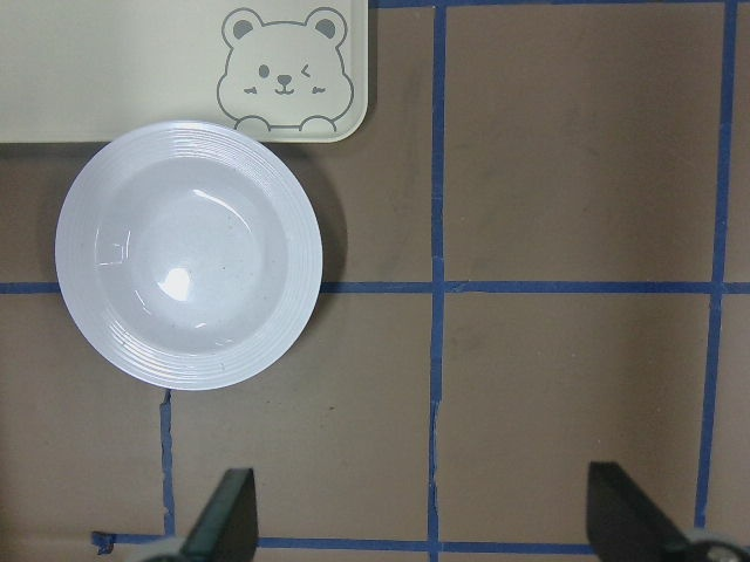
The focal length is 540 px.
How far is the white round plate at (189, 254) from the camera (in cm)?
44.7
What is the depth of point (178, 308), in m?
0.48
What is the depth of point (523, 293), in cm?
47.1
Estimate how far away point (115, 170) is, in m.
0.44
